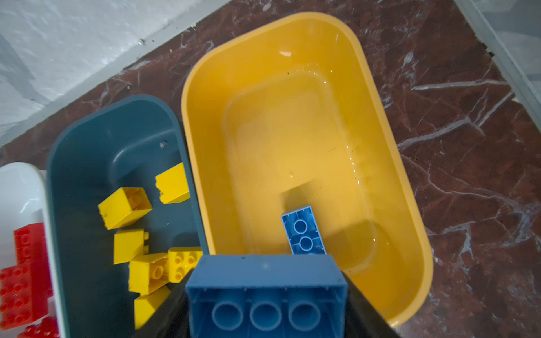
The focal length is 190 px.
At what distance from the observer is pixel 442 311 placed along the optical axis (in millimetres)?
183

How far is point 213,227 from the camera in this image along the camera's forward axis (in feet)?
0.557

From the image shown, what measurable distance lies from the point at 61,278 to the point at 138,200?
93 mm

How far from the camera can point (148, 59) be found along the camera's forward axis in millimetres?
275

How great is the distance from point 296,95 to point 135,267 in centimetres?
25.7

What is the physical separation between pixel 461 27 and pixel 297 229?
0.264 meters

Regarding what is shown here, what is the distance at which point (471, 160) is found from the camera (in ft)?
0.621

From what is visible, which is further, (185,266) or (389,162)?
(185,266)

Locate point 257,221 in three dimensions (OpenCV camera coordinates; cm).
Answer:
(-0.7, 5.5, 22.0)

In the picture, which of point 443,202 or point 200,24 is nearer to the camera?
point 443,202

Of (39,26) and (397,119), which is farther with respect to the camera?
(39,26)

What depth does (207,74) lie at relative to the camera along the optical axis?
0.622ft

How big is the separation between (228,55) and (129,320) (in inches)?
11.93

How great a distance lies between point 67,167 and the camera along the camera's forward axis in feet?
0.712

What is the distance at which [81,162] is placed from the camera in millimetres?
229

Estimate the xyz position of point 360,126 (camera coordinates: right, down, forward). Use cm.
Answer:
(8.9, -3.8, 17.6)

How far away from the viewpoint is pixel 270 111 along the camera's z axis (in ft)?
0.745
